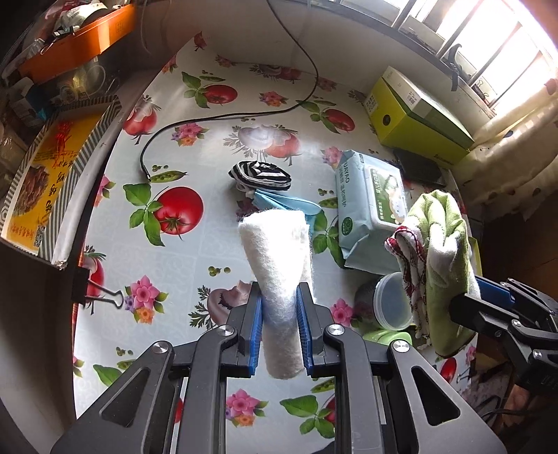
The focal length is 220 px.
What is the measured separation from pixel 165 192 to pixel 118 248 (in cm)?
10.0

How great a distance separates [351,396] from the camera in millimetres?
47

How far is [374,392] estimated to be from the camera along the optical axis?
47 millimetres

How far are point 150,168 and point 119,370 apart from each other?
0.283 m

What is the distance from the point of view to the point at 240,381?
20.7 centimetres

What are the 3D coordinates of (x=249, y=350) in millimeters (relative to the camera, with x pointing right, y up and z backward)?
(-11, -44, -73)

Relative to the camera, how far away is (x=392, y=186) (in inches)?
10.35

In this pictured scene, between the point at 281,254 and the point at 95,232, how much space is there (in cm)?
27.4

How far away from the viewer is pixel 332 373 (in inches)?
2.65

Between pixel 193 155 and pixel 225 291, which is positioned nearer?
pixel 225 291

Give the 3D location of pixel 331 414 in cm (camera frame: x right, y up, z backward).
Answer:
(7.2, -24.4, -20.8)

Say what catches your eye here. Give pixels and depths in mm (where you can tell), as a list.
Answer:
- blue face mask [286, 203]: 264 mm
- rolled white towel [279, 258]: 114 mm
- striped black-and-white sock [260, 175]: 264 mm
- round lidded container [391, 304]: 215 mm
- tomato-print tablecloth [209, 258]: 247 mm
- black cable [196, 120]

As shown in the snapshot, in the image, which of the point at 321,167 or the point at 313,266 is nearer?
the point at 313,266

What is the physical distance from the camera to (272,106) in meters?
0.358

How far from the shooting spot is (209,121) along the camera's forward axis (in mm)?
315

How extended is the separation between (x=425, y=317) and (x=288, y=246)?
10.8 cm

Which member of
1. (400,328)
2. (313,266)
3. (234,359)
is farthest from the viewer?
(313,266)

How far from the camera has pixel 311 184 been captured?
12.26 inches
